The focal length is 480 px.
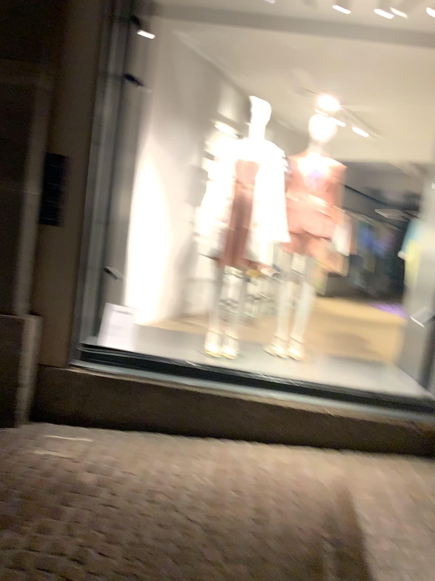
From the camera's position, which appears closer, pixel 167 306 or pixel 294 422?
pixel 294 422

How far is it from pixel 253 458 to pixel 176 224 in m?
1.72

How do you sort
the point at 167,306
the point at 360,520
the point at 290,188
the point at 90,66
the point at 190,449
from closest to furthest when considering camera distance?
the point at 360,520 < the point at 190,449 < the point at 90,66 < the point at 290,188 < the point at 167,306

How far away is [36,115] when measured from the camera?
9.67 ft

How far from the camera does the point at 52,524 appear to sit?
6.97 feet

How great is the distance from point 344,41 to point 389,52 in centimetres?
37

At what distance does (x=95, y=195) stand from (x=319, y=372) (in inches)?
81.4

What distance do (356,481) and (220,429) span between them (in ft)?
2.99

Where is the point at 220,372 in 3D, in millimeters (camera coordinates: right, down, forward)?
(21, 610, 3334)

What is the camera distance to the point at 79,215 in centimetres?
309

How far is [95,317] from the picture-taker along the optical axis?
335cm

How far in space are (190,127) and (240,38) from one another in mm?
1354

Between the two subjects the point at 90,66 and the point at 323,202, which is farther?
the point at 323,202

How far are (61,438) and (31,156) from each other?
174 centimetres

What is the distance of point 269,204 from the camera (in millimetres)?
3438

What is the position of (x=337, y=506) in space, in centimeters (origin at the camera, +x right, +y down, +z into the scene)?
(66, 121, 262)

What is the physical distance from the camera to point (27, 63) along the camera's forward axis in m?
2.90

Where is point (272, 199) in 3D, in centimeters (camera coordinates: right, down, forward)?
(39, -60, 344)

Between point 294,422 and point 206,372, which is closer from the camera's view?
point 294,422

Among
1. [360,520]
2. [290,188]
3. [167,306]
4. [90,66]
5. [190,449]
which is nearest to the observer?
[360,520]

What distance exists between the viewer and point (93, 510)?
2.25m

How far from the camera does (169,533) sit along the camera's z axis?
2.15 m

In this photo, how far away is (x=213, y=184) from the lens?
343 cm
